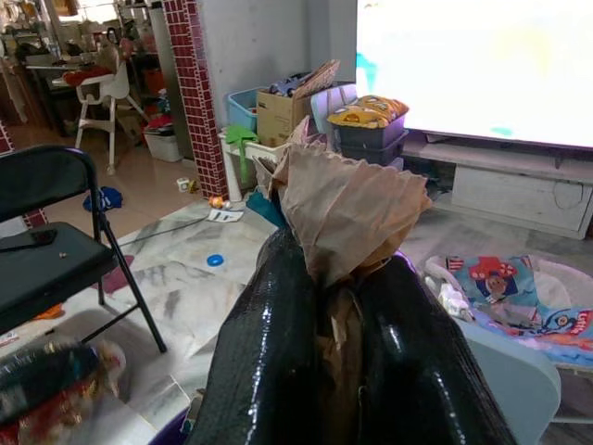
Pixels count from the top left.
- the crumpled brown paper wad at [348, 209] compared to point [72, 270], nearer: crumpled brown paper wad at [348, 209]
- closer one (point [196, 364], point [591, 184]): point [196, 364]
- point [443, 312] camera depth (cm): 6.2
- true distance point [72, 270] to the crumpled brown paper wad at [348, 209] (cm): 112.4
